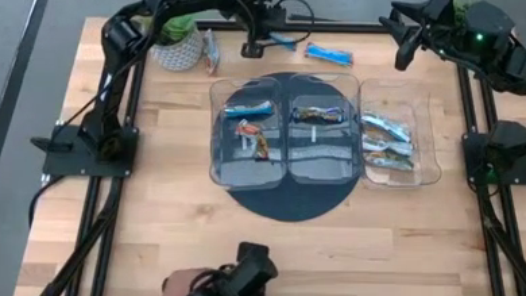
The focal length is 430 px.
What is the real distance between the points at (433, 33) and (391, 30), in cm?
10.4
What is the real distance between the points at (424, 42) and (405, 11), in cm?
8.8
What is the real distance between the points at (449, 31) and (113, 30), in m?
0.604
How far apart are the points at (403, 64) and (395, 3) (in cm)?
14.3
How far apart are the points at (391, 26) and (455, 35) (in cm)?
11.6
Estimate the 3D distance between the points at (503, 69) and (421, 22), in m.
0.191
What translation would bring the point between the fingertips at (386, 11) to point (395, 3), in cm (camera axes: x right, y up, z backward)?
1.8, 1.6, 0.2
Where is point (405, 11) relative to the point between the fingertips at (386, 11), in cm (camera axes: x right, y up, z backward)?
3.8, 0.0, -0.1
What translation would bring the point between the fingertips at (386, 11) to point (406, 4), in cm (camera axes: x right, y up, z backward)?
3.7, 1.1, 1.2
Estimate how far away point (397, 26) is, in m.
0.813
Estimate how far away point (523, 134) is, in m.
0.891
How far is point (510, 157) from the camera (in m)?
0.919
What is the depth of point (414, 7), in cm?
82.7
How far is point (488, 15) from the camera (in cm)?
69.0
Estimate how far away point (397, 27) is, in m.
0.811
